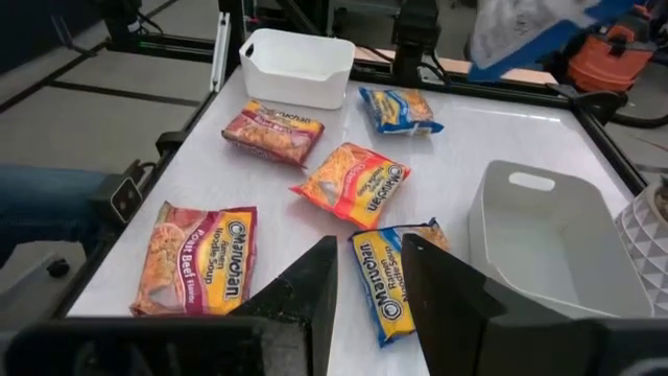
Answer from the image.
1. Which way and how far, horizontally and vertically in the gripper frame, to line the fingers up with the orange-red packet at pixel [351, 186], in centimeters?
right: 0.9 cm and down: 9.5 cm
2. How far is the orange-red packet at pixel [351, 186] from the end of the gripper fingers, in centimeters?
33.4 cm
